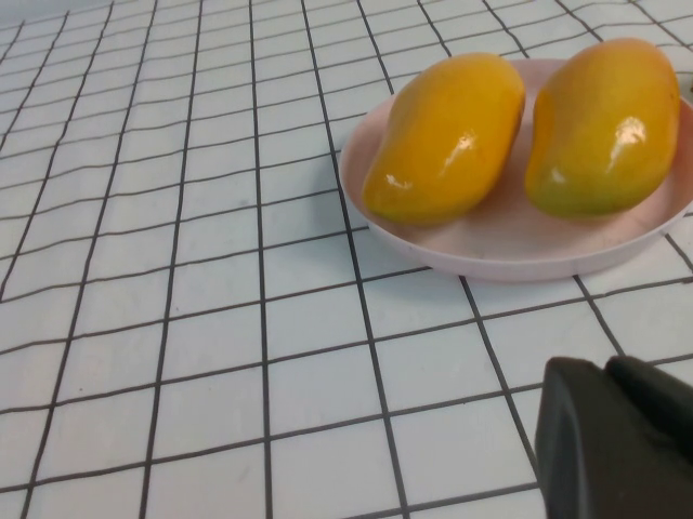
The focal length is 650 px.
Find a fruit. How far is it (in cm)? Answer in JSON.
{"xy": [453, 123], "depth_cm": 30.3}
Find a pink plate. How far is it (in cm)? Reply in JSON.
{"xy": [506, 240], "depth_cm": 31.6}
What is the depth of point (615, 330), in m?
0.27
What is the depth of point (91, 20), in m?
0.64
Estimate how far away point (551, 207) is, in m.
0.30
